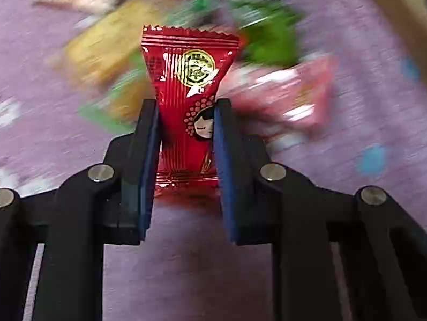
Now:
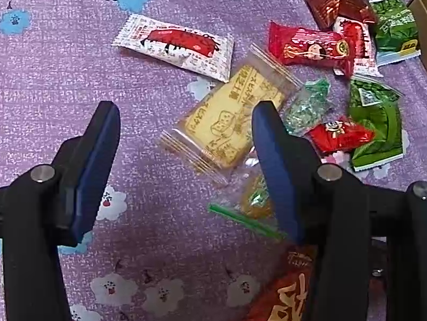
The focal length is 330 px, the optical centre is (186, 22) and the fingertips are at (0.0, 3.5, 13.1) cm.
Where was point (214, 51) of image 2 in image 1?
out of view
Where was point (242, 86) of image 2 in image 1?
[124, 15]
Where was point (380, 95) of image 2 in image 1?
[270, 12]
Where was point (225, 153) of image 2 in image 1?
[99, 67]
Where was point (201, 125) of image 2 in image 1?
[80, 46]
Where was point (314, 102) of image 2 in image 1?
[189, 21]
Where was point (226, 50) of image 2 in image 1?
out of view
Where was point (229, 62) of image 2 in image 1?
out of view
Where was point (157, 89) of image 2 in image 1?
[60, 24]
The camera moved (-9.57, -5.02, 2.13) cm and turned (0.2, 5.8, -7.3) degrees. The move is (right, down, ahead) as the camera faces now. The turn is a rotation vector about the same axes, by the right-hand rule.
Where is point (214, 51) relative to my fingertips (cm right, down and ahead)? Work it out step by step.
In image 1: out of view, so can't triangulate
Estimated depth ≈ 20.6 cm
Right of the camera = (x − centre x) × depth / focal length = (214 − 186) × 20.6 / 330 = 1.7 cm
Down from the camera = (y − centre y) × depth / focal length = (51 − 22) × 20.6 / 330 = 1.8 cm
From the fingertips = (right, down, depth) − fingertips = (1.7, 1.8, 20.6) − (0.0, 3.5, 13.1) = (1.7, -1.7, 7.5) cm
Between the fingers? no
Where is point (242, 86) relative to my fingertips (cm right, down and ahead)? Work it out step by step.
In image 1: (124, 15)
Lens distortion: small
With the camera's turn undone = (124, 15) rotated by (-0.2, -5.8, 7.3) degrees = (90, 6)
Disparity in x = 90 − 242 = -152 px
Pixels from centre = 90 − 186 = -96 px
Depth = (focal length × move right − pixels from centre × move ahead) / disparity = (330 × (-9.57) − (-96) × 2.13) / (-152) = (-3158.1 − (-204.48)) / (-152) = -2953.62 / (-152) = 19.4 cm
Right of the camera = (x − centre x) × depth / focal length = (242 − 186) × 19.4 / 330 = 3.3 cm
Down from the camera = (y − centre y) × depth / focal length = (86 − 22) × 19.4 / 330 = 3.8 cm
From the fingertips = (right, down, depth) − fingertips = (3.3, 3.8, 19.4) − (0.0, 3.5, 13.1) = (3.3, 0.3, 6.3) cm
Between the fingers? no
